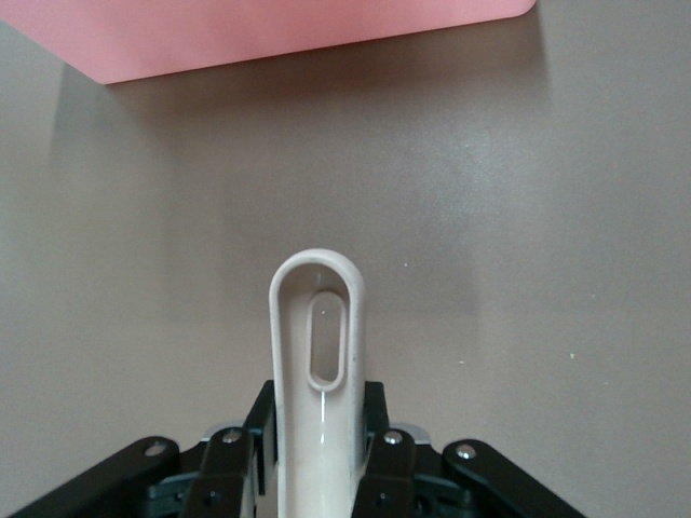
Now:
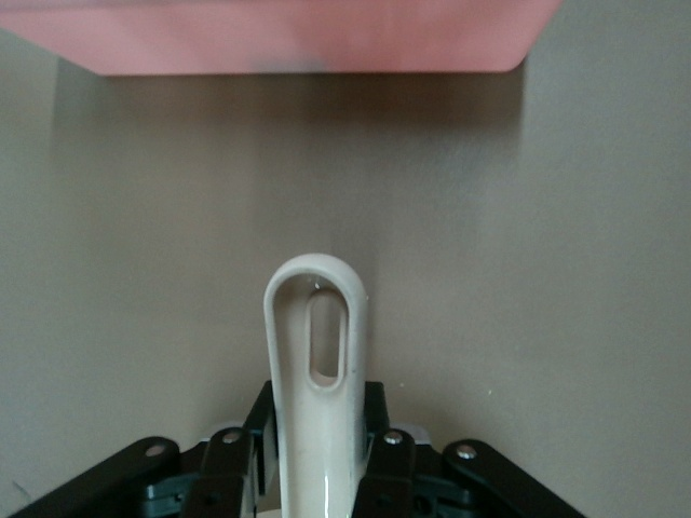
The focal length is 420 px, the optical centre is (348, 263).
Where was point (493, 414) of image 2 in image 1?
[584, 383]
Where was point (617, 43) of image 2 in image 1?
out of view
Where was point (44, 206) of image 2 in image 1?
[38, 220]
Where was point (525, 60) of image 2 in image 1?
[537, 3]
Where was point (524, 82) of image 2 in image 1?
[541, 25]
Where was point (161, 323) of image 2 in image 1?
[165, 329]
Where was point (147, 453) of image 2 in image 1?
on the gripper
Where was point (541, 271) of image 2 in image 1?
[603, 204]
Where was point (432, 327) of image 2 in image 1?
[487, 286]
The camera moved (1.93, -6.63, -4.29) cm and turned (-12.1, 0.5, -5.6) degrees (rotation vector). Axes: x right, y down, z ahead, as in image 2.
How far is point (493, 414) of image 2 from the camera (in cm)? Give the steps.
Same point in image 1: (584, 383)
Lens distortion: small
Without the rotation = (584, 383) rotated by (12.1, -0.5, 5.6) degrees = (562, 312)
Parallax in y = 312 − 414 = -102 px
Pixels from centre = 312 − 263 = 49 px
Depth = (focal length × move down − pixels from centre × move ahead) ÷ parallax = (420 × (-6.63) − 49 × (-4.29)) ÷ (-102) = (-2784.6 − (-210.21)) ÷ (-102) = -2574.39 ÷ (-102) = 25.2 cm
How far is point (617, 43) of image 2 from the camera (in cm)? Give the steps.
Same point in image 1: out of view, so can't triangulate
Depth by eye ≈ 24.2 cm
